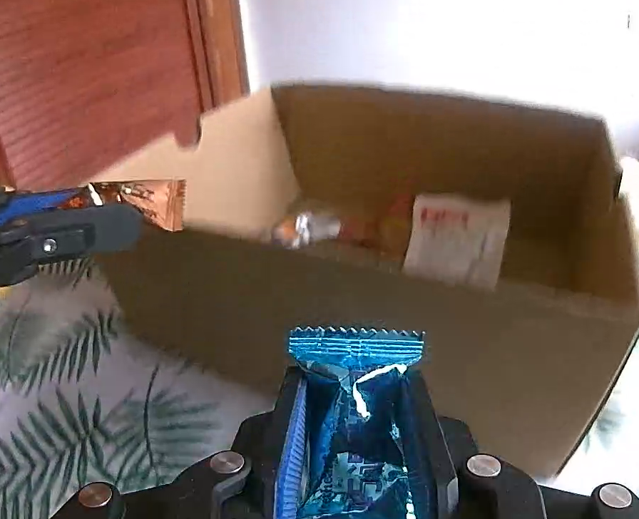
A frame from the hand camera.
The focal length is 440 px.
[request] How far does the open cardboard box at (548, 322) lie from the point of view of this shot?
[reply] 0.130 m
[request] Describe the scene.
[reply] A gripper at the bottom holds a shiny blue foil packet in front of an open cardboard box with a few packets inside. Another gripper at the left holds a copper-coloured packet. The surface below has a leaf pattern, and there is a reddish-brown wooden panel at the upper left.
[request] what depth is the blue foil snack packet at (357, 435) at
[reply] 0.105 m
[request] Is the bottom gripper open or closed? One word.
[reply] Closed
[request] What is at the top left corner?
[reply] It is a reddish-brown wooden panel, perhaps a door.
